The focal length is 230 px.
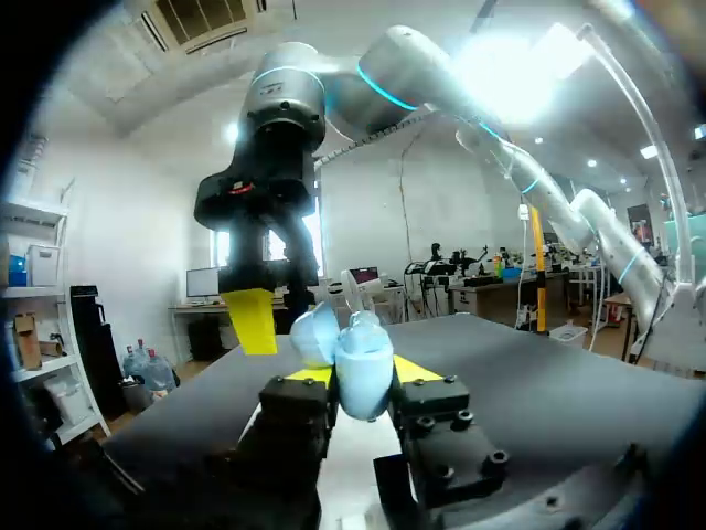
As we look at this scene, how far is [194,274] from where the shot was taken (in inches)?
91.79

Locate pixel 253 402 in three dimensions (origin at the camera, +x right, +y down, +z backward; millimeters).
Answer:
(-150, 181, -254)

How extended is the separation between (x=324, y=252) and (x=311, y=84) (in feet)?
8.724

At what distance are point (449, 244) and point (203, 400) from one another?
9.754 feet

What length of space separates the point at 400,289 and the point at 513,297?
47.47 inches

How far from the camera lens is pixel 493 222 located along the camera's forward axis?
284.9 cm

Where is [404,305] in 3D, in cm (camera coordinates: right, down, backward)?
(43.3, 37.4, -241.4)

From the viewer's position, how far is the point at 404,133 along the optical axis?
2836mm

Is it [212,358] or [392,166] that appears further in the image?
[392,166]

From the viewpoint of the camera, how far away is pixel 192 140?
1741 mm

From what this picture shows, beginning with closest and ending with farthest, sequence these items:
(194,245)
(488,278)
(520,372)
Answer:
(520,372), (488,278), (194,245)

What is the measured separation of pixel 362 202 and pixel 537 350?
2751 millimetres

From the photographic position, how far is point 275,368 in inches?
15.16

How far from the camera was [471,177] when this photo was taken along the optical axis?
2.861 metres

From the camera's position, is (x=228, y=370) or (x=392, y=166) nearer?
(x=228, y=370)

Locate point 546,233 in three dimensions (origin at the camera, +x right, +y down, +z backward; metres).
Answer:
(2.889, -0.573, -2.790)

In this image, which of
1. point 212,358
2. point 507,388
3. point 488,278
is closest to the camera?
point 507,388

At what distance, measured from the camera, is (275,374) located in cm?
35.5

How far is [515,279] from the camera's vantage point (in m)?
1.494

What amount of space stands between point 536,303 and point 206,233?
12.497ft

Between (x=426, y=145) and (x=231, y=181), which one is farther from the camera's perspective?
(x=426, y=145)

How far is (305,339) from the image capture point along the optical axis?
0.279 ft

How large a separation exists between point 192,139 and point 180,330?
221.4cm
